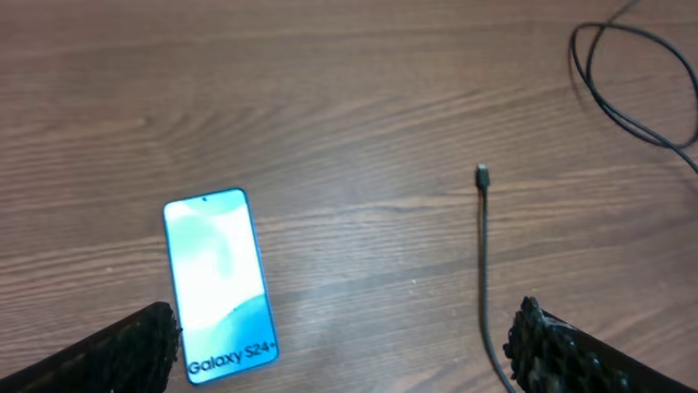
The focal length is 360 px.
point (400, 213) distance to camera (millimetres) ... 362
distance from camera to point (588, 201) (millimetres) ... 404
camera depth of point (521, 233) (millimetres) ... 378
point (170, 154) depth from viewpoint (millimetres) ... 343
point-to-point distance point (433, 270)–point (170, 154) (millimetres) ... 281
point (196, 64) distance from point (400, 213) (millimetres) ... 267
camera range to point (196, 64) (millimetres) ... 376
